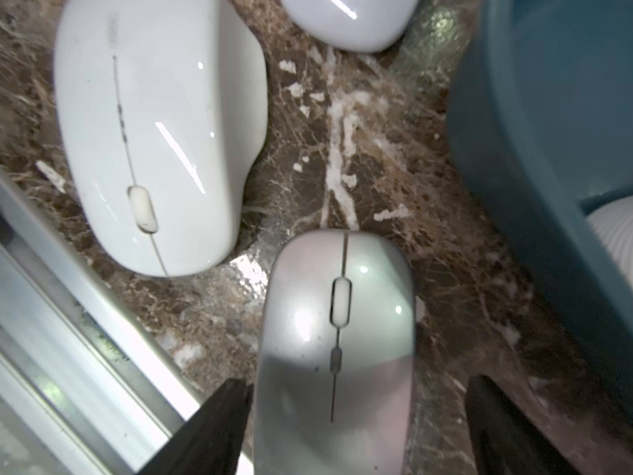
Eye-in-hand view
Is the white mouse at (160, 72) located at the right of the gripper, in this picture?
(a) Yes
(b) No
(b) No
How far laterally do the gripper fingers have to travel to be aligned with the grey mouse at (334, 377), in centimetres?
0.7 cm left
How far to go forward till I'm level with the grey mouse at (334, 377), in centimetres?
0.8 cm
How far must you still advance to be level with the white mouse at (160, 72)?
(a) 4.1 cm
(b) 2.2 cm
(c) 0.6 cm
(d) 1.2 cm
(a) 4.1 cm
In the wrist-mounted camera's frame, is an up or a down shift needed to point at the white mouse at (160, 72)?
(a) down
(b) up
(b) up
